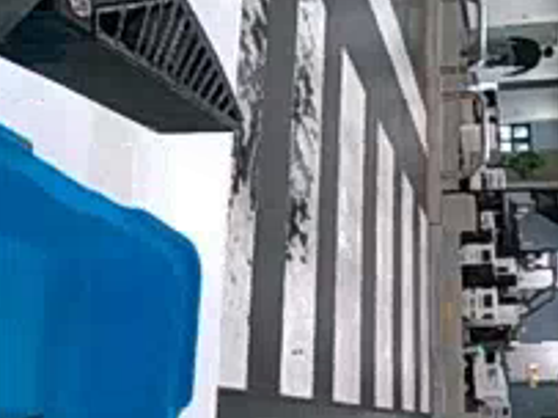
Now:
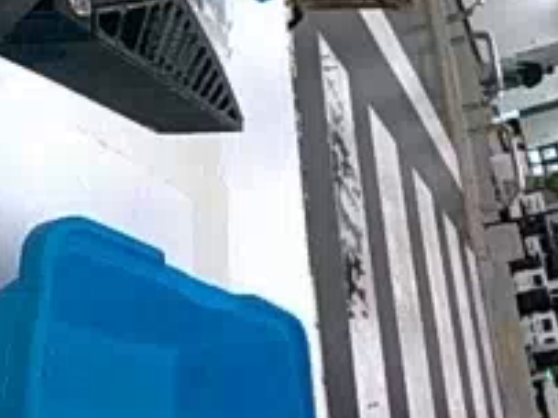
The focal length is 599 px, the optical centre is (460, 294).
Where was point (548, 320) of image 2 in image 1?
[489, 296]
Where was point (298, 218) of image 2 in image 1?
[224, 143]
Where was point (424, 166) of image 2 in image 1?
[391, 122]
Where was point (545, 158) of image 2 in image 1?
[515, 136]
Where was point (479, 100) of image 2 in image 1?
[458, 64]
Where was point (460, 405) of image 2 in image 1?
[387, 365]
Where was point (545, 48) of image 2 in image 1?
[535, 25]
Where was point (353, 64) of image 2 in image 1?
[334, 4]
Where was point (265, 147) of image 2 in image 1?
hidden
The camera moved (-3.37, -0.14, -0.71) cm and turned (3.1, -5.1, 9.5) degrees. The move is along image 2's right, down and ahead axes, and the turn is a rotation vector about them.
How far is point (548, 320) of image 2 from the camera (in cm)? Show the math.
In image 1: (489, 296)
Lens distortion: small
Without the rotation = (489, 296) rotated by (-3.1, 5.1, -9.5) degrees = (545, 319)
Disparity in x = 545 - 548 = -3 px, too small to triangulate
Estimated depth ≈ 927.2 cm
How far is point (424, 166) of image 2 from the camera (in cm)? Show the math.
In image 1: (391, 122)
Lens distortion: small
Without the rotation = (391, 122) rotated by (-3.1, 5.1, -9.5) degrees = (421, 167)
Disparity in x = 421 - 424 = -3 px, too small to triangulate
Estimated depth ≈ 524.3 cm
